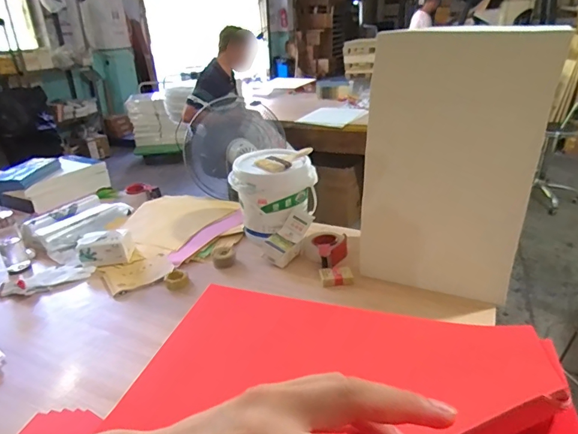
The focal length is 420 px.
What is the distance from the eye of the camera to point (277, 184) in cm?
126.6

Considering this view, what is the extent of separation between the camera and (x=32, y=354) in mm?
993

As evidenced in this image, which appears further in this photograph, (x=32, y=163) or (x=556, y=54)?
(x=32, y=163)

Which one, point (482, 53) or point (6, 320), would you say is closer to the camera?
point (482, 53)

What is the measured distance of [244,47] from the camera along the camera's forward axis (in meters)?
2.440

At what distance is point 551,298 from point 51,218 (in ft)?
7.932

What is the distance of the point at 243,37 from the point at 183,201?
1.214 metres

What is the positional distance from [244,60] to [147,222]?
1410 mm

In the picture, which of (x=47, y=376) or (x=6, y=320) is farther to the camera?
(x=6, y=320)

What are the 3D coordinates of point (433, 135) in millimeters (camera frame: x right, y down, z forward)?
(340, -193, 982)

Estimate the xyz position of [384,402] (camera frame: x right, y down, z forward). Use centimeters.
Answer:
(4.8, 9.3, 20.9)

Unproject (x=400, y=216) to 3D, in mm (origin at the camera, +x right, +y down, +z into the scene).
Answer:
(282, -2, 1054)

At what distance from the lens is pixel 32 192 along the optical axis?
166.0 centimetres

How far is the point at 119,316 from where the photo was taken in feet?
3.506

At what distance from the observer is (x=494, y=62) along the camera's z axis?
0.895 m

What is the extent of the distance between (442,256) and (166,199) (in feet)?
3.614

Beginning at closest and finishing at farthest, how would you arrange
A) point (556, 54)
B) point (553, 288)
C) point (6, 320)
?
point (556, 54), point (6, 320), point (553, 288)

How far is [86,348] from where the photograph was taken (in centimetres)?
100.5

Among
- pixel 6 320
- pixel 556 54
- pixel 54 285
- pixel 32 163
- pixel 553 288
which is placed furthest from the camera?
pixel 553 288

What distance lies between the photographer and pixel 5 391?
92.0 cm

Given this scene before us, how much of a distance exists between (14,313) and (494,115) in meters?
1.295

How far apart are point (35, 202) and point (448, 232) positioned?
1.536 m

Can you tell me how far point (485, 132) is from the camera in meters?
0.949
